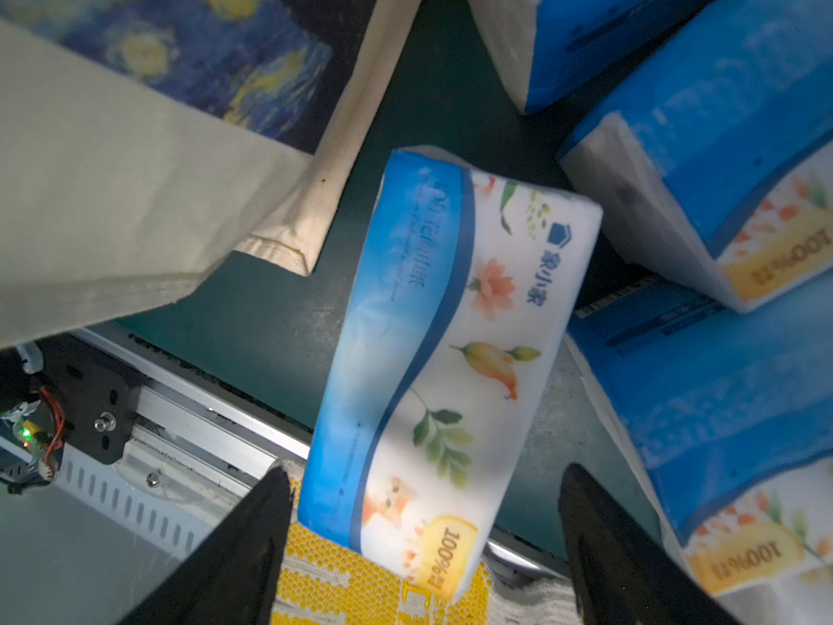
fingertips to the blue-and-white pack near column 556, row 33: 4.4 cm right / 10.6 cm up / 7.4 cm forward
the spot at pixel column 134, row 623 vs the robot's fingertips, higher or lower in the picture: lower
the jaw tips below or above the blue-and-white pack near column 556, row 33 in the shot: below
